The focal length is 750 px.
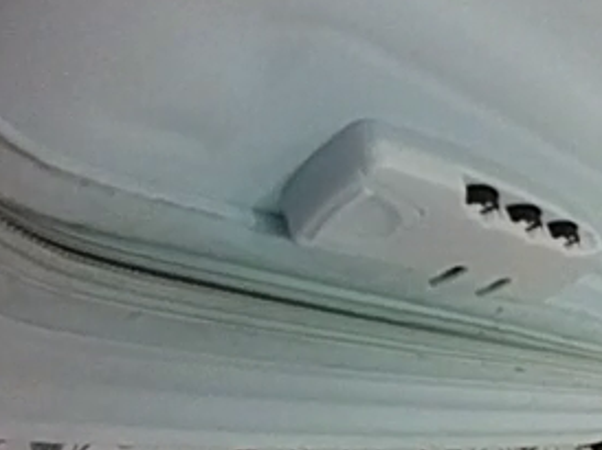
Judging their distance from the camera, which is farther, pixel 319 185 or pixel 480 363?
pixel 480 363

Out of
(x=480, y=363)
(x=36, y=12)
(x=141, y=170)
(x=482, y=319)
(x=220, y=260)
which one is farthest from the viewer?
(x=480, y=363)

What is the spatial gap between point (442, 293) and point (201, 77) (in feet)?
0.282

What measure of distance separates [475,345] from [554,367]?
0.055 metres

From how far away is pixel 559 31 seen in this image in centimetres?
13.2

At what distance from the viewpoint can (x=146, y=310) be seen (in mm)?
166

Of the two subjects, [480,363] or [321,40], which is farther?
[480,363]

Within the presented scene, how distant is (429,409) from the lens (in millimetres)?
253

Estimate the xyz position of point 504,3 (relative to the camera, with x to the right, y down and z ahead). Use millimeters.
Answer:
(34, -40, 125)

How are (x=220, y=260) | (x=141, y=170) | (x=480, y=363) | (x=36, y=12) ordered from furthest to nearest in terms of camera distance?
(x=480, y=363) → (x=220, y=260) → (x=141, y=170) → (x=36, y=12)

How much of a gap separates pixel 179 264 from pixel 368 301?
0.163 feet

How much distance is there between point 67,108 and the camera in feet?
0.400

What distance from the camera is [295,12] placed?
0.387 feet

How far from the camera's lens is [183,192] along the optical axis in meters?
0.141

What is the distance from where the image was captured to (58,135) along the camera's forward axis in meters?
0.125

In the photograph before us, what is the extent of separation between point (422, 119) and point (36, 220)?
7.6 cm

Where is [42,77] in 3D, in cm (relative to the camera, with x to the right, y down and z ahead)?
(-4.3, -2.5, 11.8)

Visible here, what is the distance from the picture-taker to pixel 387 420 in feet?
0.833

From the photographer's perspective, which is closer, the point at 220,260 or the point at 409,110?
the point at 409,110

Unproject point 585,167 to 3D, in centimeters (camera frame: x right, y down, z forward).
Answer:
(6.5, -1.4, 16.3)

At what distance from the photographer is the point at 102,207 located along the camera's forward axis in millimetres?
137

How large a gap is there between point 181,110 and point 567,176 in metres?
0.089

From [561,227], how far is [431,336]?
5.2 cm
